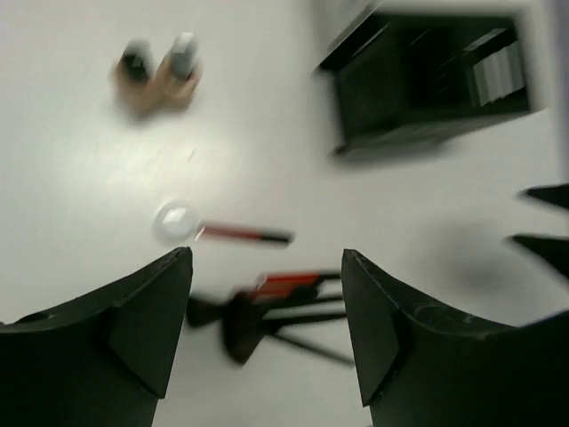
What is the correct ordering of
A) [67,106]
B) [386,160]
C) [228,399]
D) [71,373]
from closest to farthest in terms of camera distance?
[71,373]
[67,106]
[228,399]
[386,160]

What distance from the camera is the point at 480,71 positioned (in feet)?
1.329

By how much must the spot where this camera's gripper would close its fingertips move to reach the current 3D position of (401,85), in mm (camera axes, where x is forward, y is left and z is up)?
(160, -116, 134)

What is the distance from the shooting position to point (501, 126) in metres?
0.531

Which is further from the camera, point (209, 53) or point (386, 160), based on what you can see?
point (386, 160)

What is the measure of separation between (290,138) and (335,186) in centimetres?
8.1

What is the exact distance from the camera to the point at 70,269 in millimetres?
330

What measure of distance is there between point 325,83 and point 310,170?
112mm

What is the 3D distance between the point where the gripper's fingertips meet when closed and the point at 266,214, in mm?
250

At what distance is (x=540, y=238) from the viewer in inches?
12.17

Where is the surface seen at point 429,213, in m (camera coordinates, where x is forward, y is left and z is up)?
(0.477, -0.209, 0.005)

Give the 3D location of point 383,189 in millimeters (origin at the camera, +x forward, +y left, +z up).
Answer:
(453, -137, 36)

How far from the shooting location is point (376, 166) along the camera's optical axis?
0.451m

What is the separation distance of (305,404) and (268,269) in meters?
0.165

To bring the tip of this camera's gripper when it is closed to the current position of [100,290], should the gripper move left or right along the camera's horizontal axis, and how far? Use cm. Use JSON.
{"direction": "left", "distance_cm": 4.4}

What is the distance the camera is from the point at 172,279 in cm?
12.4

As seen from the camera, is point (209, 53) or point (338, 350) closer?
point (209, 53)

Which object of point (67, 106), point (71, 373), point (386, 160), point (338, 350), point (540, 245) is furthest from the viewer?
point (386, 160)

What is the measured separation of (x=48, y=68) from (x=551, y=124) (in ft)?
2.347

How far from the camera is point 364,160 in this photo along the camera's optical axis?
445 mm

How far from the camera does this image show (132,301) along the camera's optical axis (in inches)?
3.61

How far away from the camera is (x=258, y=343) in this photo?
382mm

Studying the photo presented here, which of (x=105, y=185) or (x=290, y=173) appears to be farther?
(x=290, y=173)

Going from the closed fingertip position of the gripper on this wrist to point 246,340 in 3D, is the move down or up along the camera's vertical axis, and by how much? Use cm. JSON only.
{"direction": "down", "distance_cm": 11.2}

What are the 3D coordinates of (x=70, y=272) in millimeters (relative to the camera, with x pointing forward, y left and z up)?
(330, 198, -53)

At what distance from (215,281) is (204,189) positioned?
0.100m

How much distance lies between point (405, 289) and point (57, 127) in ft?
1.169
